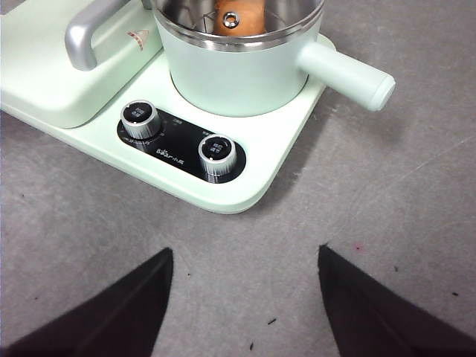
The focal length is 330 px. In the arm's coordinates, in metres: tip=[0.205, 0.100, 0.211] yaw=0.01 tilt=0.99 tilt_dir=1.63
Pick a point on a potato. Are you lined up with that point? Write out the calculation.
Potato: pixel (242, 18)
Going straight down, the gripper lands at: (258, 347)
Error right in the image: about -0.008 m
Error up in the image: about 0.237 m
Image right, in the arm's axes = (cos(yaw), sin(yaw)) = (cos(0.01), sin(0.01)) = (1.000, 0.010)
Image up, in the arm's axes = (-sin(yaw), cos(yaw)) = (-0.010, 1.000)
Move = error right * image right + error up * image up = -0.008 * (1.000, 0.010) + 0.237 * (-0.010, 1.000) = (-0.010, 0.237) m
Target = tip + move = (0.205, 0.100) + (-0.010, 0.237) = (0.195, 0.337) m
Distance to move = sqrt((-0.010)^2 + 0.237^2) = 0.237 m
Lined up (within 0.02 m)? 0.237 >= 0.02, so no
